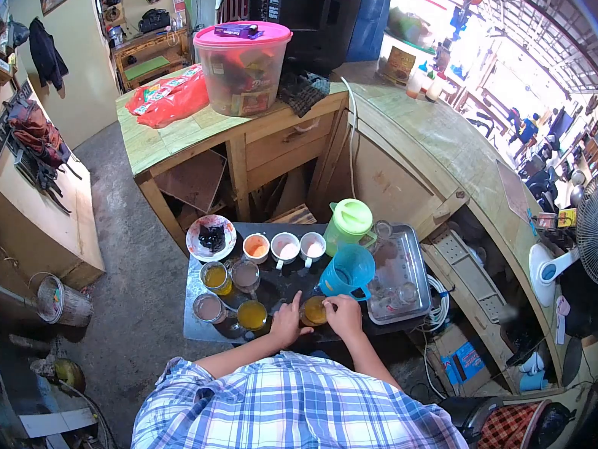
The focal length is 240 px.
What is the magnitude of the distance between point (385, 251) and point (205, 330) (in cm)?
66.2

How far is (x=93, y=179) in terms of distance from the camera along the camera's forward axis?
167.0cm

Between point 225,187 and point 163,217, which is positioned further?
point 225,187

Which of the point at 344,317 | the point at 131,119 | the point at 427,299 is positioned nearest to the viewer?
the point at 344,317

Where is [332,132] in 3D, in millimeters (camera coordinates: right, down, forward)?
(150, -403, 971)

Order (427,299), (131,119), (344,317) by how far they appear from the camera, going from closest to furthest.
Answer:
(344,317)
(131,119)
(427,299)

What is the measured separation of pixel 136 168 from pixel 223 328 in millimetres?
508

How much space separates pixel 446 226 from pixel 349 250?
0.524 metres

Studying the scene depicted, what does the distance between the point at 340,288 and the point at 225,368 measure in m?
0.351

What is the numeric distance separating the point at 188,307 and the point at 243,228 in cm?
31.9

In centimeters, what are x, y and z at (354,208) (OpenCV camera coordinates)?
(15.1, -4.3, 62.4)

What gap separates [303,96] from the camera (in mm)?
703

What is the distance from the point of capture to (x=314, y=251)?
74.6cm

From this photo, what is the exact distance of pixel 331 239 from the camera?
69.1cm

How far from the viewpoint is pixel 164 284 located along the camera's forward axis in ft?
4.437

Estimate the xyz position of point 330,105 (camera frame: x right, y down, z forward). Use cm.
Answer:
(12.0, -43.8, 78.8)

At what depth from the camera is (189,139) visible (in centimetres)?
54.9

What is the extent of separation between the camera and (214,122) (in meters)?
0.594

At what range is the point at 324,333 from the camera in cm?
64.7

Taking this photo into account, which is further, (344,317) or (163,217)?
(163,217)

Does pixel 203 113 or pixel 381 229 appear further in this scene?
pixel 381 229

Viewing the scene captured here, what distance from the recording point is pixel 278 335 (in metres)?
0.511

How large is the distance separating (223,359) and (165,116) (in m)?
0.662
